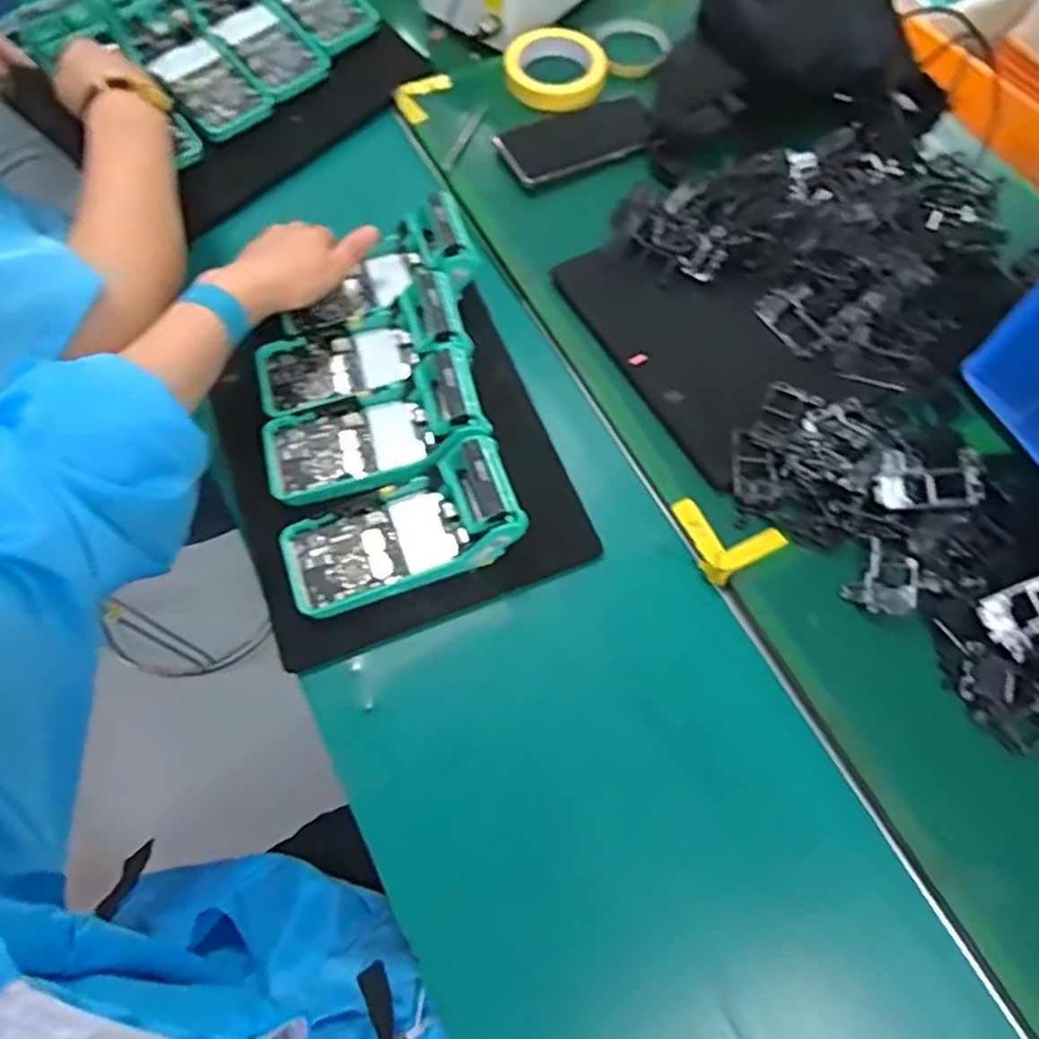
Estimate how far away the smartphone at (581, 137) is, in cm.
68.6
